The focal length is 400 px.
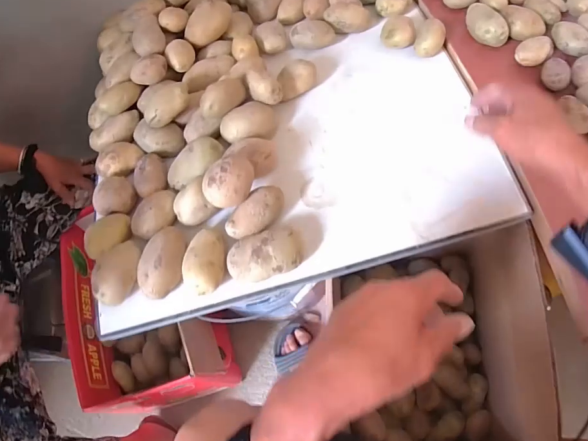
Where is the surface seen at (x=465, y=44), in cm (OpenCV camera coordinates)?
(25.7, -28.8, 54.4)

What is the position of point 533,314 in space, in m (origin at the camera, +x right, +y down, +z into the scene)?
(0.304, 0.121, 0.430)

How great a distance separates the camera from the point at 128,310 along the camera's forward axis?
47.3cm

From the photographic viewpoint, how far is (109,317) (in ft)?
1.577

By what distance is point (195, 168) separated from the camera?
1.637 feet

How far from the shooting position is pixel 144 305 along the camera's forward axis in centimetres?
46.4

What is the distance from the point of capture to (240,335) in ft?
2.685

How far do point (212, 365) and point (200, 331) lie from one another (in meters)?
0.069

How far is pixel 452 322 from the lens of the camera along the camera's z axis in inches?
10.79

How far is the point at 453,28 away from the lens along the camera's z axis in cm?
56.5

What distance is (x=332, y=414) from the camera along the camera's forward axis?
0.215 m

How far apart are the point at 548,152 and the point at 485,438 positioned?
579mm

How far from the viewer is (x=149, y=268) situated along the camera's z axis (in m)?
0.450

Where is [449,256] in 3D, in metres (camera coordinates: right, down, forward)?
(0.302, 0.069, 0.727)
